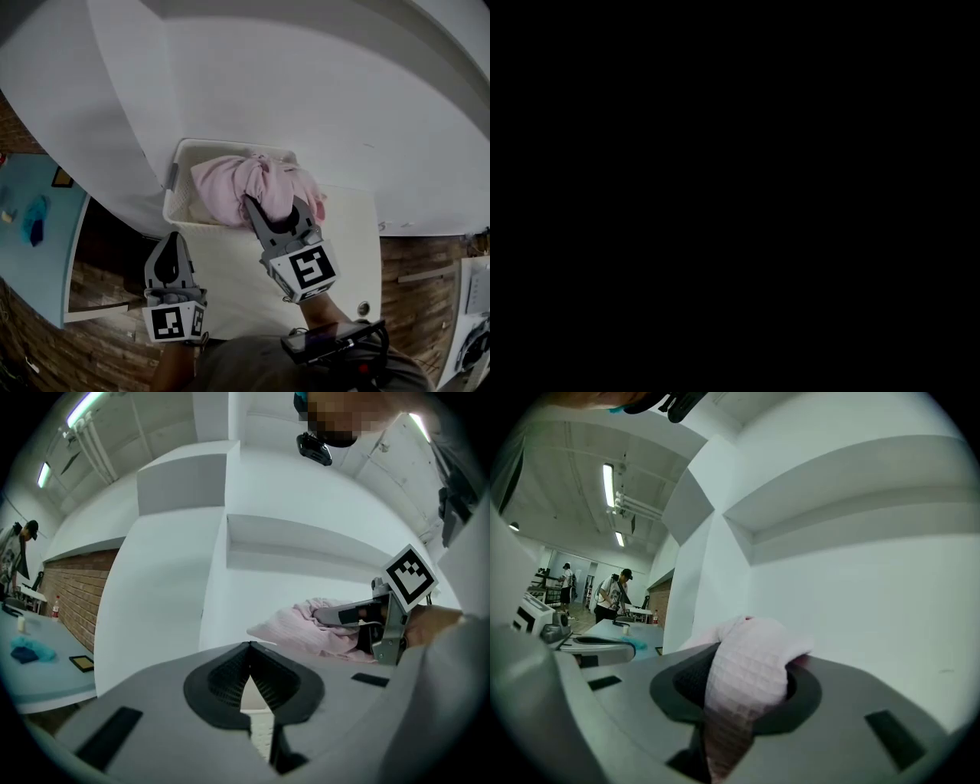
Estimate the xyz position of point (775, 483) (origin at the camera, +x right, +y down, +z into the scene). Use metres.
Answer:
(0.102, -0.263, 0.239)

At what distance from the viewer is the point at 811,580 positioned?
28.2 centimetres

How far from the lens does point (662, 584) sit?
2.025m

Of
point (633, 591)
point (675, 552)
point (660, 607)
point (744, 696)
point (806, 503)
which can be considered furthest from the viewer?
point (633, 591)

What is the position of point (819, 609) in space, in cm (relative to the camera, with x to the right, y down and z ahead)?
(20.3, 5.2, 25.6)

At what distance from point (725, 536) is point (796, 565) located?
0.242 m

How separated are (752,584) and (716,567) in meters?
0.148

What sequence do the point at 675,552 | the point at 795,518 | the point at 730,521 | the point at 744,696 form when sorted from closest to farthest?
the point at 744,696, the point at 795,518, the point at 730,521, the point at 675,552

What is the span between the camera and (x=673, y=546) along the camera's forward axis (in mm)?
1279

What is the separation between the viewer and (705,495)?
35.0cm

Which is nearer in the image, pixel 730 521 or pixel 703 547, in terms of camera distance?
pixel 703 547

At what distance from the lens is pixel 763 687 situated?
6.2 centimetres

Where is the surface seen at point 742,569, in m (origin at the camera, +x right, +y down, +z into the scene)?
(0.026, -0.067, 0.428)

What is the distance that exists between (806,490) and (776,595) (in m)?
0.305

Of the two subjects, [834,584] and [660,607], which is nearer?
[834,584]

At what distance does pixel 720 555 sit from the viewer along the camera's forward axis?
370mm

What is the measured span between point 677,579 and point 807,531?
546mm

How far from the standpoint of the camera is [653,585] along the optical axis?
2.669 m

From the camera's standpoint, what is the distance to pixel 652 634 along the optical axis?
1.092m

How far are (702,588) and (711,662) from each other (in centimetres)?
25.2

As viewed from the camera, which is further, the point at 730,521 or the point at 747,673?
the point at 730,521

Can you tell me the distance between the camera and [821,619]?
245 millimetres

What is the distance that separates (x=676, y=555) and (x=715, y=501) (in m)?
0.730
